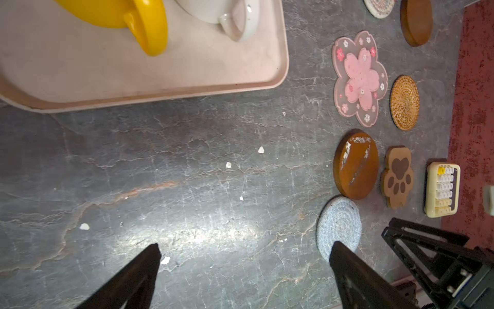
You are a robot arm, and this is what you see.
> which direction should the robot hand go, and how much, to face the pink flower coaster at (359, 77) straight on
(in metres) Number only. Count left and up as positive.
[-0.204, +0.061]
> Along the approach direction, how far must the gripper still advance to reach the pink flower coaster at (359, 77)? (in metres) Number only.
0.264
> What's the distance from the claw tips to the brown paw-print coaster at (398, 177)? (in metres) Number only.
0.420
